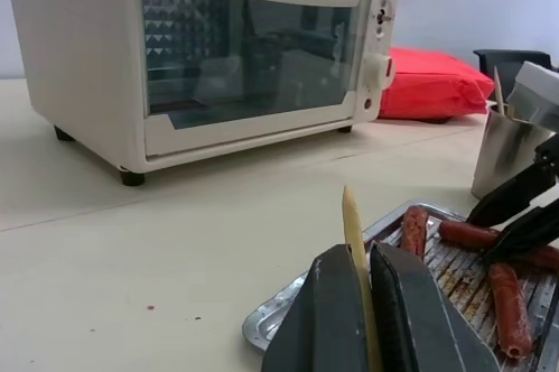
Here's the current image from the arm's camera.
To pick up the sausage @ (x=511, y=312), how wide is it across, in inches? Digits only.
0.7
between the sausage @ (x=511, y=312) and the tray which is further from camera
tray
